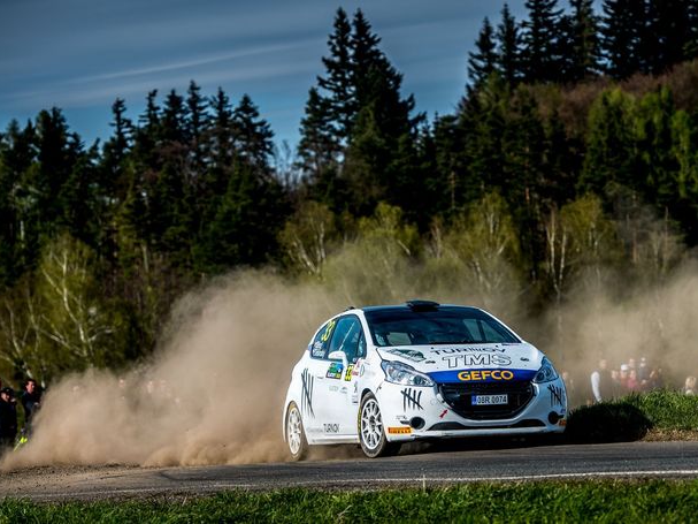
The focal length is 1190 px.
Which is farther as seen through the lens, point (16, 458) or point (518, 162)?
point (518, 162)

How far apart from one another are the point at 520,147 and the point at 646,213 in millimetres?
9495

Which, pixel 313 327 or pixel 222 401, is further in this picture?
pixel 313 327

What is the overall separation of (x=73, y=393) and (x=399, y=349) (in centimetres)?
1303

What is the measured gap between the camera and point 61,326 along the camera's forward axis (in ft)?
229

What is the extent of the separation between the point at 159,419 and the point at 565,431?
890cm

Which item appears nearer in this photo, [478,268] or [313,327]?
[313,327]

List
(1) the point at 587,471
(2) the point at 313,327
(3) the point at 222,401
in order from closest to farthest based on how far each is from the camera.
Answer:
1. (1) the point at 587,471
2. (3) the point at 222,401
3. (2) the point at 313,327

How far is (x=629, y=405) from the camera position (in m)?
14.2

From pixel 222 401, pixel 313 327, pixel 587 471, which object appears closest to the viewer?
pixel 587 471

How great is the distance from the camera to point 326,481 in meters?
10.2

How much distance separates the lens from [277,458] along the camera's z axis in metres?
15.1

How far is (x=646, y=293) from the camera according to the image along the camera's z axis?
6623 centimetres

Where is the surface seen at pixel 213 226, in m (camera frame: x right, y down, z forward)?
(-8.62, -2.26, 75.58)

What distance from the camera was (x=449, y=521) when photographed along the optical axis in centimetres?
780

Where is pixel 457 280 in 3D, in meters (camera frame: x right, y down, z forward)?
(5.80, 0.99, 63.84)

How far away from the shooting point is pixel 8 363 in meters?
71.5

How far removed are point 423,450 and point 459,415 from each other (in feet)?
6.17

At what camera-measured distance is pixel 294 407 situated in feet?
48.4

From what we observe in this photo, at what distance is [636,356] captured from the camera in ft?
163

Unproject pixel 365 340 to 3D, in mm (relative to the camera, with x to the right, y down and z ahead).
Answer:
(180, 875, 13320)

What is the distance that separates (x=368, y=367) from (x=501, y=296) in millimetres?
52625

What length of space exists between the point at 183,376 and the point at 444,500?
941 inches
